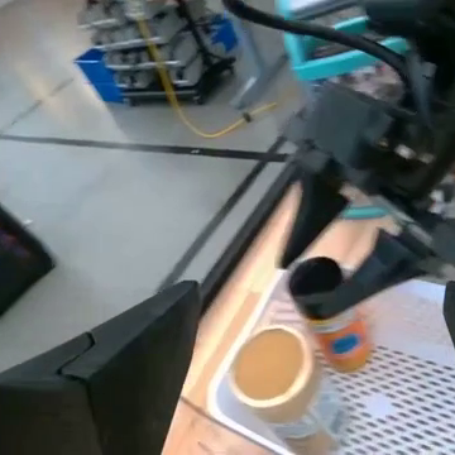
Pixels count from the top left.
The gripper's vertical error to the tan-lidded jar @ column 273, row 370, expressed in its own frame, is 12 cm down.
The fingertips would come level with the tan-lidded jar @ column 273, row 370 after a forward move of 12 cm.
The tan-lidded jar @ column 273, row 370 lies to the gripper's left.
